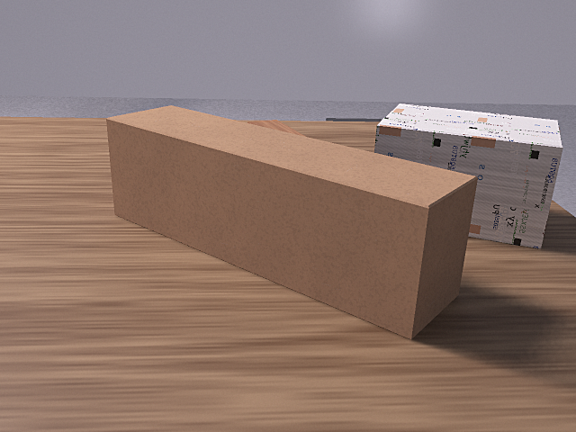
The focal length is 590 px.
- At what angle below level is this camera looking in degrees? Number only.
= 23
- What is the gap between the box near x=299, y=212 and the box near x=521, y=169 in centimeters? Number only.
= 5.6
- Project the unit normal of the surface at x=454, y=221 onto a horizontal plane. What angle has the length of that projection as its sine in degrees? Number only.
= 90
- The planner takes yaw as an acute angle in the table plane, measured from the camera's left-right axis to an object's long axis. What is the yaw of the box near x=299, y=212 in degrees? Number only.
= 38
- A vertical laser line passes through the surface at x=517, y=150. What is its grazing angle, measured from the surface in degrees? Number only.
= 0
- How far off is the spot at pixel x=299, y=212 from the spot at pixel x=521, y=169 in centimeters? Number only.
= 14.9
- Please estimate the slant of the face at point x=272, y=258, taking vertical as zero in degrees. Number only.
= 0
